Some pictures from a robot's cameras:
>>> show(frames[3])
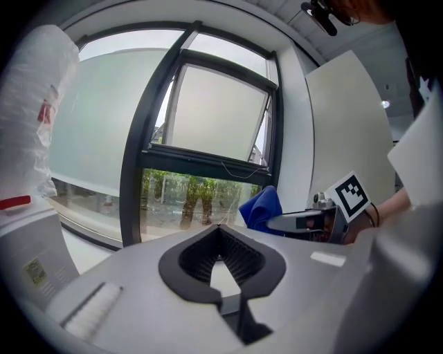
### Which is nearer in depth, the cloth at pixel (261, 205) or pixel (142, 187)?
cloth at pixel (261, 205)

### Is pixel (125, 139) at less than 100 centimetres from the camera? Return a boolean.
True

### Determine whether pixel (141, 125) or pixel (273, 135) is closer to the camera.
pixel (141, 125)

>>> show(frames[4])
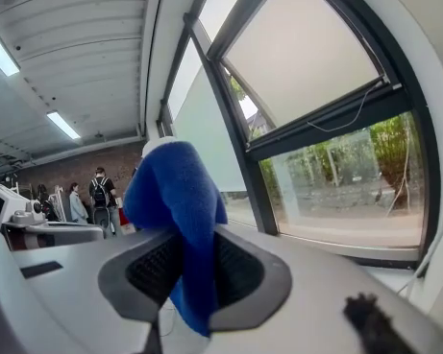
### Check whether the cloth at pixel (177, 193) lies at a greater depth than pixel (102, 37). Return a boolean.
False

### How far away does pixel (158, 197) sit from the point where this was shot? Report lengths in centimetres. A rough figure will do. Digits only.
10

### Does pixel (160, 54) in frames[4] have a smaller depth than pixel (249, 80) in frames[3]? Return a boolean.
False

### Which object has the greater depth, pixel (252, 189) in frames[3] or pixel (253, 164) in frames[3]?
pixel (252, 189) in frames[3]

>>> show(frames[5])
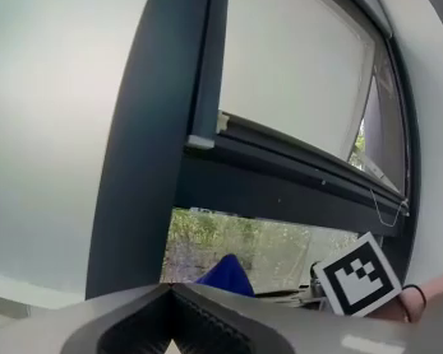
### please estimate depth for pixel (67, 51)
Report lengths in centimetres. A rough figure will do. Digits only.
22

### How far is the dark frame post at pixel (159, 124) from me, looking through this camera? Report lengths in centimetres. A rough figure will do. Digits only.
18

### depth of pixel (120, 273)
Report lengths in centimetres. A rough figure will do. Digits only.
16

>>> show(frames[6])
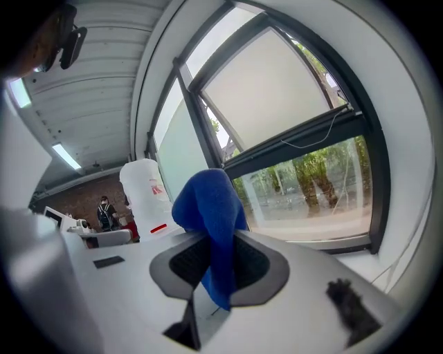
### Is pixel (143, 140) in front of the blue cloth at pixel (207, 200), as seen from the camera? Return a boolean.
False

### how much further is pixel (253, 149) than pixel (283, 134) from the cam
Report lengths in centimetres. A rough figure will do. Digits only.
13

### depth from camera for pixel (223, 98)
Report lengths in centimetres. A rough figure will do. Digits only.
76

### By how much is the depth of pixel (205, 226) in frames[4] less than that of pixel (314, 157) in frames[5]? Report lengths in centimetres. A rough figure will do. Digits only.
24

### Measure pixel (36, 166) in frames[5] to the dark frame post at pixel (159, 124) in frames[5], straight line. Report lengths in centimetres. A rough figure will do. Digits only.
21

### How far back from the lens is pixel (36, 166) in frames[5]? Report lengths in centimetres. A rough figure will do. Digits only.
20

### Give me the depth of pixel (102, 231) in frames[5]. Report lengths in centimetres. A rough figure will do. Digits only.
15

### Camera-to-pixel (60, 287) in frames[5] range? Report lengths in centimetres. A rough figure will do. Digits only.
21

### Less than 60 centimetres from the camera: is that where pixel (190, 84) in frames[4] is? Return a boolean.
False

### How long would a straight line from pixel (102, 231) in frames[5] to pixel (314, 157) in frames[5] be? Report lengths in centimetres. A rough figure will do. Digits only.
34

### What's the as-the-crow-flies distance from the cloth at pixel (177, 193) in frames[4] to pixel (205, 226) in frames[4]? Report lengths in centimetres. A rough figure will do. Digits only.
3

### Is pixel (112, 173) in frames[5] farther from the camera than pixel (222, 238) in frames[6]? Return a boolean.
True

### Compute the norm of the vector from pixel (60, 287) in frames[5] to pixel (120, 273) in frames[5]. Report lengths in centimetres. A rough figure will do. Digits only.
18

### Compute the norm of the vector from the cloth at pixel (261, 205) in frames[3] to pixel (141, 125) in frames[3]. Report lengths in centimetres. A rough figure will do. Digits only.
64

